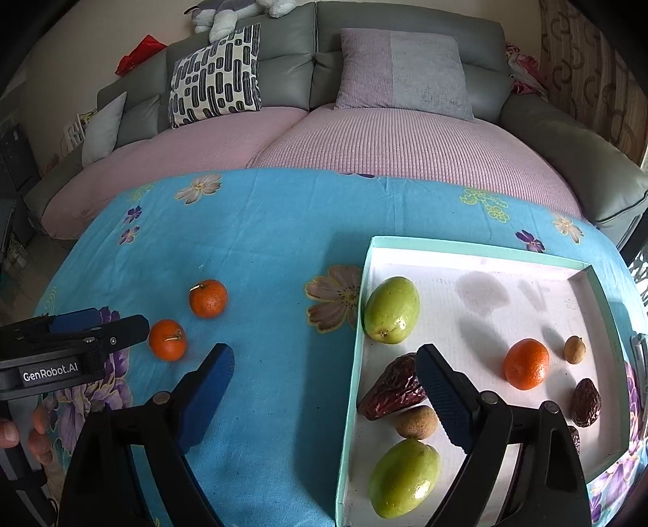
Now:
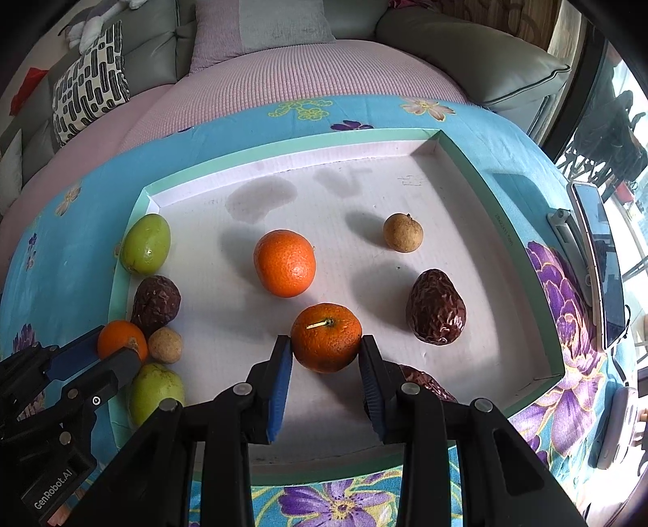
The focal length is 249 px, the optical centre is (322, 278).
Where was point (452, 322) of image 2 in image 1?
[595, 414]
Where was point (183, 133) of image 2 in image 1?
[369, 180]
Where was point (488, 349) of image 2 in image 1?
[595, 432]
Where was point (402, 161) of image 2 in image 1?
[564, 285]
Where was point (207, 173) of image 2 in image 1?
[442, 251]
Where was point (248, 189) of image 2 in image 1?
[472, 280]
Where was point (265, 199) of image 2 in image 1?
[488, 295]
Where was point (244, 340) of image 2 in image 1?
hidden
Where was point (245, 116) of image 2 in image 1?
[437, 190]
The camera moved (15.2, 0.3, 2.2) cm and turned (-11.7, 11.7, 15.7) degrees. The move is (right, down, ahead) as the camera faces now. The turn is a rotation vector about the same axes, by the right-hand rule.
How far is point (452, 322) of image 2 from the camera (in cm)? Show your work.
In image 1: (595, 414)
Lens distortion: too large to triangulate
Depth ≈ 11.4 cm
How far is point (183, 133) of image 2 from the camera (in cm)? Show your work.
In image 1: (369, 180)
Lens distortion: too large to triangulate
Depth ≈ 26.6 cm
